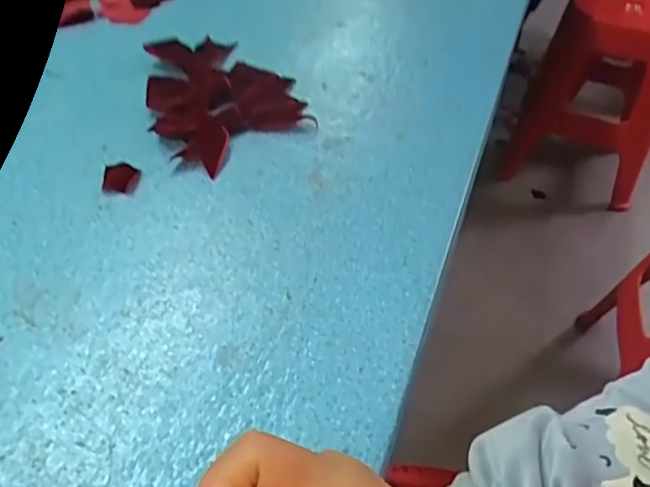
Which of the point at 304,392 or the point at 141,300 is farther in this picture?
the point at 141,300

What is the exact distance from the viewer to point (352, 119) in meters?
0.574

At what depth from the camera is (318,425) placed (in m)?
0.347

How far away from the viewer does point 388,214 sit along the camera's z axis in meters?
0.475

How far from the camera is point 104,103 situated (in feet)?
1.766

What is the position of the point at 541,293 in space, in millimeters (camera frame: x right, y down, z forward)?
(508, 117, 1399)

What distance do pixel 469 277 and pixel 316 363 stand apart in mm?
981

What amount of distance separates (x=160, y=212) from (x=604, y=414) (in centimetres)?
32.9

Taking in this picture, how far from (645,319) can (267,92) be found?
1.034 m

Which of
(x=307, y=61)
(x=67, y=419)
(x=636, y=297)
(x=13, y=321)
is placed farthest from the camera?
(x=636, y=297)

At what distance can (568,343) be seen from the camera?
1.303m

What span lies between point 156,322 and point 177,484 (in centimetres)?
10.9

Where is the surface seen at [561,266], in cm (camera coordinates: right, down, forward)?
(56.4, 5.5, 142.2)

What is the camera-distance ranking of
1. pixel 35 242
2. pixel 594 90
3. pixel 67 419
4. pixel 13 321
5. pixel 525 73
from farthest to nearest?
pixel 594 90
pixel 525 73
pixel 35 242
pixel 13 321
pixel 67 419

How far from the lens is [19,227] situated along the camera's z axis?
0.434m

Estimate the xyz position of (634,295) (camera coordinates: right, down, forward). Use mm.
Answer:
(624, 106, 1202)

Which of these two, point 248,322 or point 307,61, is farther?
point 307,61

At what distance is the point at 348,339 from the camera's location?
39.1cm

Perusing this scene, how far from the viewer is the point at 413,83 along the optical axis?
63.8 centimetres

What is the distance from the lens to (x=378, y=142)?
550 mm

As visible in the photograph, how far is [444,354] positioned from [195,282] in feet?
3.425

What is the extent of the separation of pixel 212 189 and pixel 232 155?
41 mm
